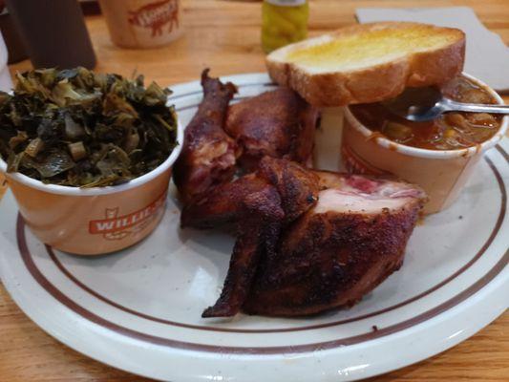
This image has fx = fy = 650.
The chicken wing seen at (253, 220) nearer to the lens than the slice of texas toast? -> yes
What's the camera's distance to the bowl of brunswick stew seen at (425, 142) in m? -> approximately 0.406 m
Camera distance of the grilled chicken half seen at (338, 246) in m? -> approximately 0.353 m
